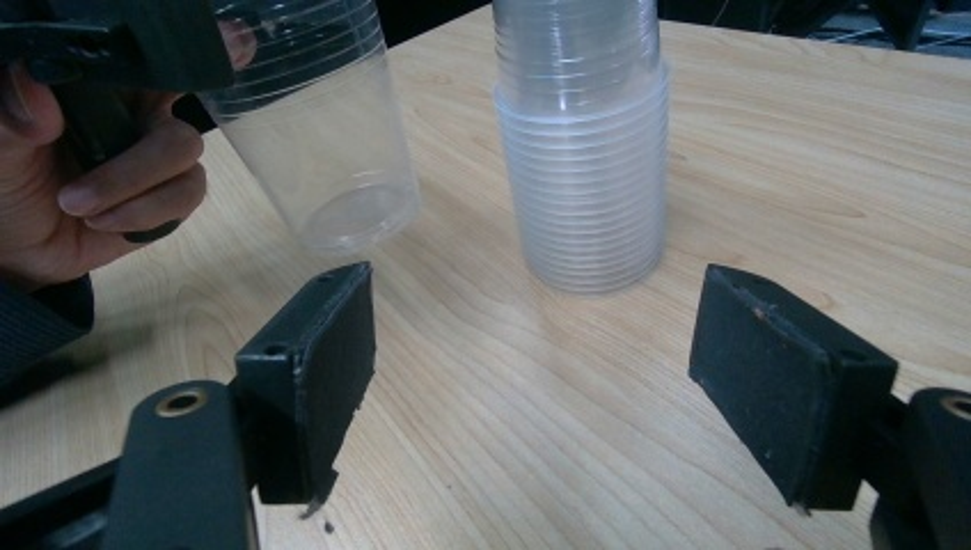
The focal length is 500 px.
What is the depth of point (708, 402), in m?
0.187
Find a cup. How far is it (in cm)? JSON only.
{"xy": [308, 111], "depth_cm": 14.5}
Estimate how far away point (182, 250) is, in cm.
33.9
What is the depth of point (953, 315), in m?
0.193
